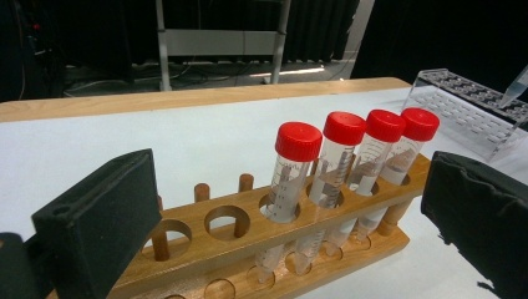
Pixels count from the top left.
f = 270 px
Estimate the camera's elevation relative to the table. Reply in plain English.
It's 7.8 inches up.

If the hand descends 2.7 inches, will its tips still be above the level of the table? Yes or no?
Yes

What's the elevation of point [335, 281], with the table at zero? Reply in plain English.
Its height is 0.0 inches.

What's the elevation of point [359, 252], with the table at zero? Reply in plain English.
Its height is 0.6 inches.

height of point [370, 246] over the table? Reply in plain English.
Its height is 0.6 inches.

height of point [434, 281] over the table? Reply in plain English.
It's 0.0 inches up.

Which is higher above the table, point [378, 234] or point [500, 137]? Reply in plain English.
It's point [500, 137].

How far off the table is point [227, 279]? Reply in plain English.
Its height is 0.6 inches.

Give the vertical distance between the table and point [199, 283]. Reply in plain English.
It's 0.6 inches up.

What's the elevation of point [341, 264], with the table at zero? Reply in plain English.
It's 0.6 inches up.

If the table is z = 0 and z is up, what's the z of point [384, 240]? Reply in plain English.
Its height is 0.6 inches.

